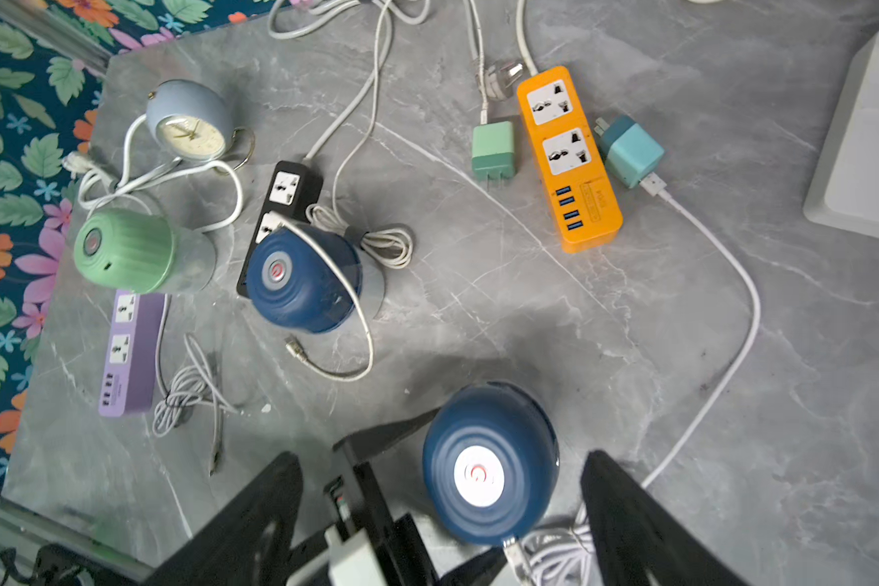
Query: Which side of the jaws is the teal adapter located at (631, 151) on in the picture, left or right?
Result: Right
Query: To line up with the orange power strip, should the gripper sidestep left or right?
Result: Right
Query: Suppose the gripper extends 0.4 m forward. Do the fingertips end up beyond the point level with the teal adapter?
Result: Yes
